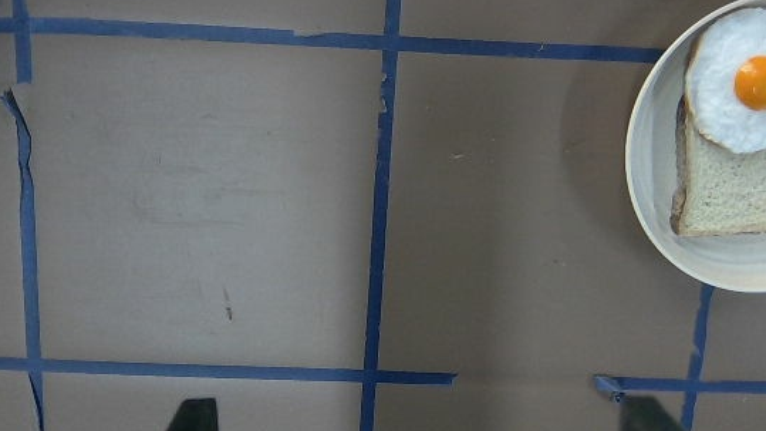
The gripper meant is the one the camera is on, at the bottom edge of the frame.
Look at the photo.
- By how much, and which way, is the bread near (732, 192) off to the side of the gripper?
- 23.4 cm to the right or so.
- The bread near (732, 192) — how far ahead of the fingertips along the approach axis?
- The bread near (732, 192): 28.7 cm.
